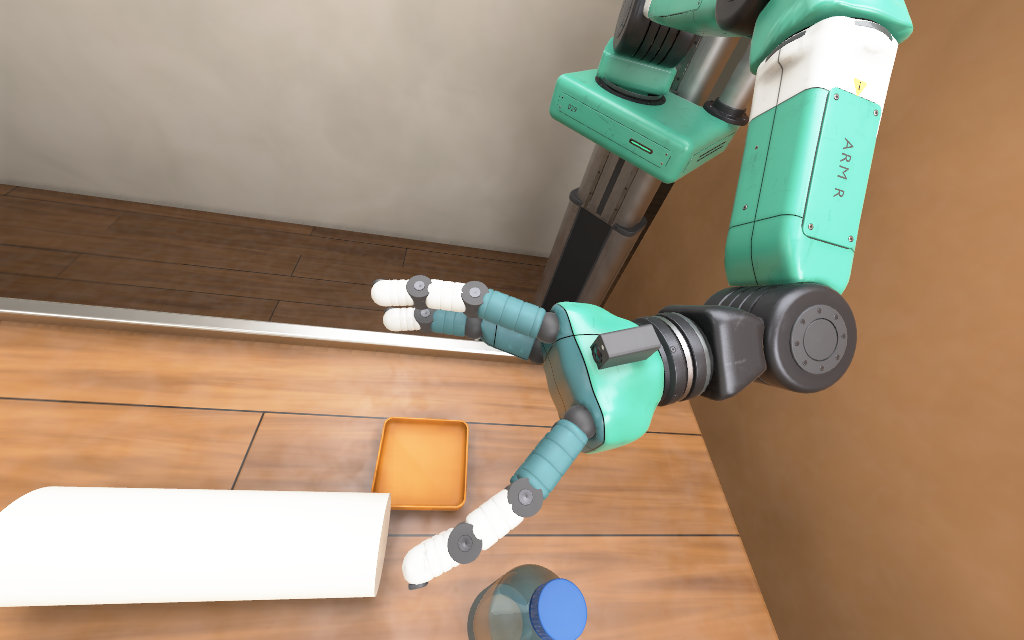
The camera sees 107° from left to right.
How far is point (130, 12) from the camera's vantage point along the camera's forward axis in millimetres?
1213

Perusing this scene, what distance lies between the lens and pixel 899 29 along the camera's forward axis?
9.55 inches

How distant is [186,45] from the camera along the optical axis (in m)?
1.285

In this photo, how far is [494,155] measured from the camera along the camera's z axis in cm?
161.7

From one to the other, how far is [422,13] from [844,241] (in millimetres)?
1472

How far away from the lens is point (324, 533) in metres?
0.342

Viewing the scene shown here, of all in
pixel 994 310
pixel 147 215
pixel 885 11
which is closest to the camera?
pixel 885 11

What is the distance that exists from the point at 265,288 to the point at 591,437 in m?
1.722

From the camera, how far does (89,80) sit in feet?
4.434

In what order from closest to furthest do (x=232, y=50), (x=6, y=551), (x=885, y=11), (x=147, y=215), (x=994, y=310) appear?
(x=885, y=11), (x=6, y=551), (x=994, y=310), (x=232, y=50), (x=147, y=215)

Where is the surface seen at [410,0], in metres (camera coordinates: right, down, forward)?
(-0.326, -1.025, 1.217)

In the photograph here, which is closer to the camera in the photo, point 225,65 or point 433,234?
point 225,65

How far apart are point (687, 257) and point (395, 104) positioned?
3.946ft

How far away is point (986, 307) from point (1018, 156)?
19.4 cm

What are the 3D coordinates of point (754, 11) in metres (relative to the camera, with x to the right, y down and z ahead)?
(0.192, -0.244, 0.300)

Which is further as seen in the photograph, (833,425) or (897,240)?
(833,425)

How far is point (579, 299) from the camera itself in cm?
119.9

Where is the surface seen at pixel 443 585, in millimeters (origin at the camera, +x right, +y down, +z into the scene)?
(-74, 286, 408)

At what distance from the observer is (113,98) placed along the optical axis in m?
1.398

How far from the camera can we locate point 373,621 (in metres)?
0.378

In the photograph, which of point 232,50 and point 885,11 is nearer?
point 885,11

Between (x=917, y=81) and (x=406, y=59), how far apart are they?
4.487 feet

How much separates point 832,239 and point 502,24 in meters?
1.416
